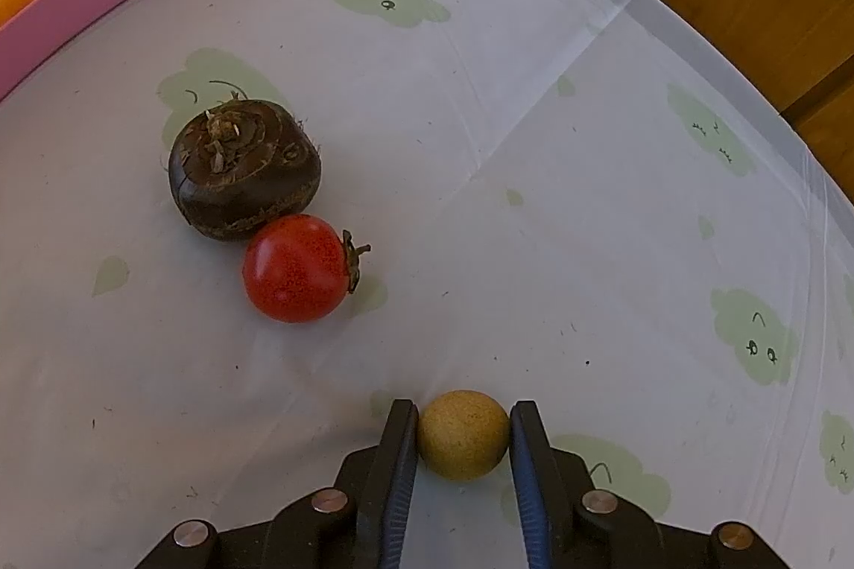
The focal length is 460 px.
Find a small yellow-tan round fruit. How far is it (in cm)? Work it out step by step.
Position in the image: (463, 433)
Edges: (464, 389), (464, 482)
Span in pixels = 482 - 389 = 93 px
True span: about 2.4 cm
Distance = focal length * true span / span in pixels = 460 * 2.4 / 93 = 11.9 cm
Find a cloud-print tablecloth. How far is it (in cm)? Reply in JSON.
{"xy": [548, 145], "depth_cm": 17.3}
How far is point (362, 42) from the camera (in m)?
0.162
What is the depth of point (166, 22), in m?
0.134
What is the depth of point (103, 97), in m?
0.116
